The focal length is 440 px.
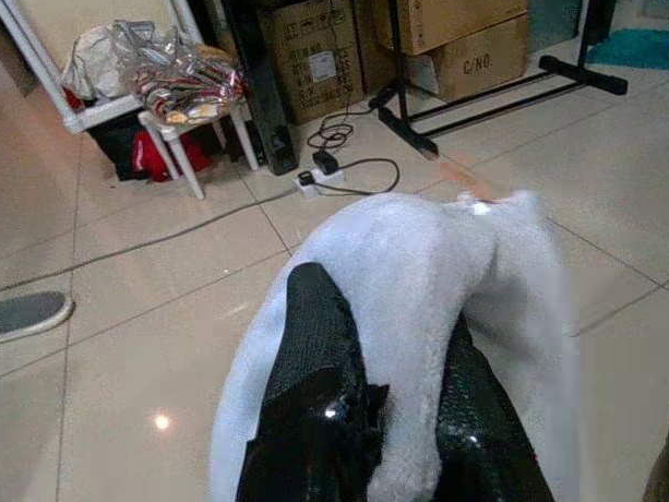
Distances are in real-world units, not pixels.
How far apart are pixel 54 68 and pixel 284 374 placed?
67.63 inches

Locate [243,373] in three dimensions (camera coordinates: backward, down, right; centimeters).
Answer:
(-10.7, 3.0, -2.2)

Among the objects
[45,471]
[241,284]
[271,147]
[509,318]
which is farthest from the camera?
[271,147]

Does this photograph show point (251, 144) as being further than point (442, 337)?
Yes

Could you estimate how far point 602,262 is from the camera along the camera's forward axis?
861 mm

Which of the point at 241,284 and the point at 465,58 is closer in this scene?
the point at 241,284

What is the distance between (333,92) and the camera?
1.558m

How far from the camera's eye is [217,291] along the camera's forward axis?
3.375 ft

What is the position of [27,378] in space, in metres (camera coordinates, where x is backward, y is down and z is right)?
(-0.964, 0.277, -0.668)

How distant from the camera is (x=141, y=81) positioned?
1.186 metres

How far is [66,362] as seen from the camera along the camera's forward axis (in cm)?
97.3

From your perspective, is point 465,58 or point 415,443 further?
point 465,58

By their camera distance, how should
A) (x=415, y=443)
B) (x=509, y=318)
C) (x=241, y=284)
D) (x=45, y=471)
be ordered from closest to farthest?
(x=415, y=443) → (x=509, y=318) → (x=45, y=471) → (x=241, y=284)

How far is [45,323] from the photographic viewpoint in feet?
3.460

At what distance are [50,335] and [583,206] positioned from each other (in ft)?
4.133

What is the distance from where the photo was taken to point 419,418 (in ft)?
0.187

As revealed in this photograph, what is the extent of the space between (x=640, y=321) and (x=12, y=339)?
4.388 feet

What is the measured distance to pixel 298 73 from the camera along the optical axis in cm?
147.9

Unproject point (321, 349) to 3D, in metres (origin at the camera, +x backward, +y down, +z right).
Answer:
(-0.061, 0.014, -0.002)

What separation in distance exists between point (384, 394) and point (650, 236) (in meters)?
1.035

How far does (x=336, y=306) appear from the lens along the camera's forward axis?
0.068 meters

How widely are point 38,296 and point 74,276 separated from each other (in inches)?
3.73

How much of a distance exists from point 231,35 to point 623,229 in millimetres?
1030
